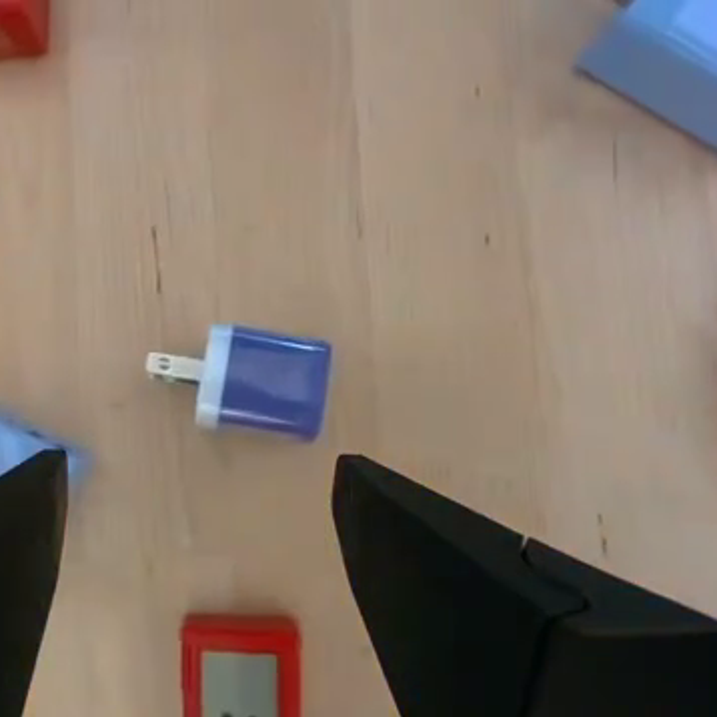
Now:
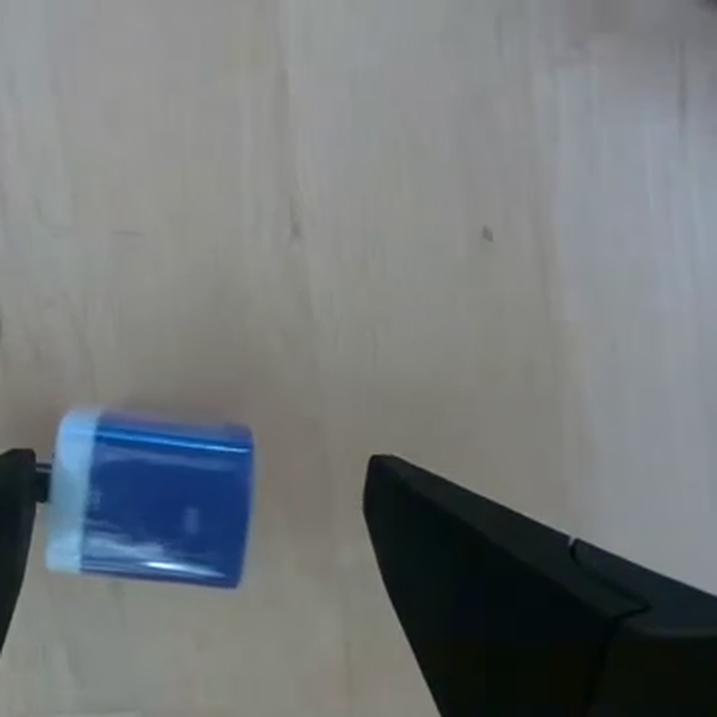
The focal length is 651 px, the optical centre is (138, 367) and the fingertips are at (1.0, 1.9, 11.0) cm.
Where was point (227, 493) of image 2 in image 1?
[314, 374]
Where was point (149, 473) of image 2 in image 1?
[265, 360]
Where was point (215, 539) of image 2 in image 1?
[304, 403]
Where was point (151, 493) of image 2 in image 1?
[265, 372]
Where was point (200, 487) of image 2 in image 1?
[297, 370]
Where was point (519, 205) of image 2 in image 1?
[508, 222]
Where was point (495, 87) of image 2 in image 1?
[493, 149]
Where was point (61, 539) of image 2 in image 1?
[207, 402]
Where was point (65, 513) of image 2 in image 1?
[210, 381]
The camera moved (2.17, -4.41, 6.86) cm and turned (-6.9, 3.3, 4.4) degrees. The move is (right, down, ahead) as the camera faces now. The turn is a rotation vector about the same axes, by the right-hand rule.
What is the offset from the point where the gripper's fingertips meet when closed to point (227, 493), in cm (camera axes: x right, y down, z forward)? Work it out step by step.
Match in image 1: (314, 374)
Lens distortion: small
Corrected for the turn = (314, 374) rotated by (6.9, -3.3, -4.4) degrees = (272, 284)
Shift in y = 284 - 493 = -209 px
Pixels from centre = 284 - 367 = -83 px
Depth = (focal length * move down - pixels from centre * move ahead) / shift = (651 * (-4.41) - (-83) * 6.86) / (-209) = (-2870.91 - (-569.38)) / (-209) = -2301.53 / (-209) = 11.0 cm
Right of the camera = (x - centre x) * depth / focal length = (227 - 138) * 11.0 / 651 = 1.5 cm
Down from the camera = (y - centre y) * depth / focal length = (493 - 367) * 11.0 / 651 = 2.1 cm
From the fingertips = (right, down, depth) - fingertips = (1.5, 2.1, 11.0) - (1.0, 1.9, 11.0) = (0.5, 0.2, 0.0) cm
Would closing now pinch that exact spot? yes
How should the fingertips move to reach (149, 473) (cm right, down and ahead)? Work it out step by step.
Match in image 1: (265, 360)
Lens distortion: small
Corrected for the turn = (265, 360) rotated by (6.9, -3.3, -4.4) degrees = (224, 273)
Shift in y = 273 - 473 = -200 px
Pixels from centre = 273 - 367 = -94 px
Depth = (focal length * move down - pixels from centre * move ahead) / shift = (651 * (-4.41) - (-94) * 6.86) / (-200) = (-2870.91 - (-644.84)) / (-200) = -2226.07 / (-200) = 11.1 cm
Right of the camera = (x - centre x) * depth / focal length = (149 - 138) * 11.1 / 651 = 0.2 cm
Down from the camera = (y - centre y) * depth / focal length = (473 - 367) * 11.1 / 651 = 1.8 cm
From the fingertips = (right, down, depth) - fingertips = (0.2, 1.8, 11.1) - (1.0, 1.9, 11.0) = (-0.8, -0.1, 0.1) cm
Would closing now pinch that exact spot? yes
